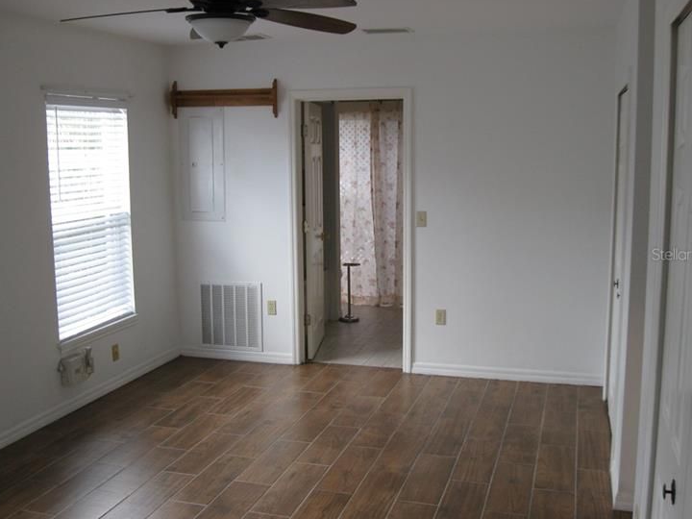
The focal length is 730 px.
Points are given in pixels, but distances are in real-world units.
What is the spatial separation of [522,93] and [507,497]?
2796 millimetres

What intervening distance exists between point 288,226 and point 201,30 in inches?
97.4

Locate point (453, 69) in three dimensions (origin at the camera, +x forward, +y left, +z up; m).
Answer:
(5.20, -0.76, 1.35)

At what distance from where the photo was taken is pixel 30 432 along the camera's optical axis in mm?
4403

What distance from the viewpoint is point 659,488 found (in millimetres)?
2048

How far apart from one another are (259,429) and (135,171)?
2.17 meters

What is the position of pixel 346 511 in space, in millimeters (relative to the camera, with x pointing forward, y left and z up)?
(3437, -2, -1178)

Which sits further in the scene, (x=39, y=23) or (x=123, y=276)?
(x=123, y=276)

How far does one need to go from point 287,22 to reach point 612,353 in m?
2.84

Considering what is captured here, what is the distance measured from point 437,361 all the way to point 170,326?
217 centimetres

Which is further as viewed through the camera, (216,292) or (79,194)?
(216,292)

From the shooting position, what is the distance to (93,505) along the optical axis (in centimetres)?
352

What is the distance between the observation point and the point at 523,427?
4.49 metres

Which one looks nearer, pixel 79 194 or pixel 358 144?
pixel 79 194

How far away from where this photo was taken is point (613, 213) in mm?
4954

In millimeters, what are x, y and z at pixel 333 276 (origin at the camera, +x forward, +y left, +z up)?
(7337, 130, -168)

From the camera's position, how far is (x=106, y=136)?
5.06 meters

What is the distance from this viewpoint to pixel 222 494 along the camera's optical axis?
3624mm

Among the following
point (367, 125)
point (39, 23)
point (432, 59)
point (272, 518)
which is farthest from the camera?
point (367, 125)

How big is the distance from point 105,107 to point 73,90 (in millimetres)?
348

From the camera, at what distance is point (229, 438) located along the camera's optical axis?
14.3ft

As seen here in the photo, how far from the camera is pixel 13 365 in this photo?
4.26 m

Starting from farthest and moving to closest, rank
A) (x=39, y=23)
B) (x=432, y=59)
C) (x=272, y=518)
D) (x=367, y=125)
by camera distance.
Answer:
(x=367, y=125), (x=432, y=59), (x=39, y=23), (x=272, y=518)
